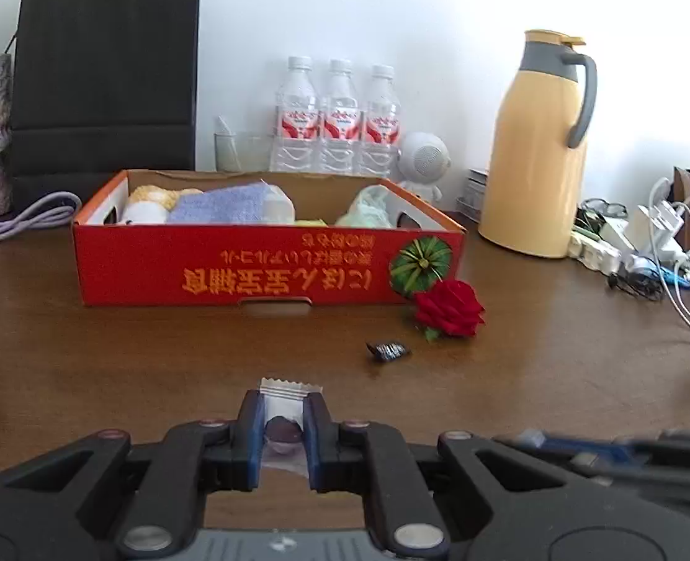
(1) The black bag @ 107,78 or the point at 343,46: which one is nearer the camera?
Solution: It's the black bag @ 107,78.
(2) What is the distance between the camera and the dark sweet @ 282,424?
Solution: It's about 127 mm away.
(3) How far away does the red cardboard box @ 268,270 sit from the point where this was shot?
Solution: I'd say 365 mm.
(4) Quick one: the point at 603,28 or the point at 272,52, which is farther out from the camera?
Solution: My answer is the point at 603,28.
(5) How much distance lies between the red rose @ 450,308 and the black bag @ 107,78, point to point?
Solution: Around 485 mm.
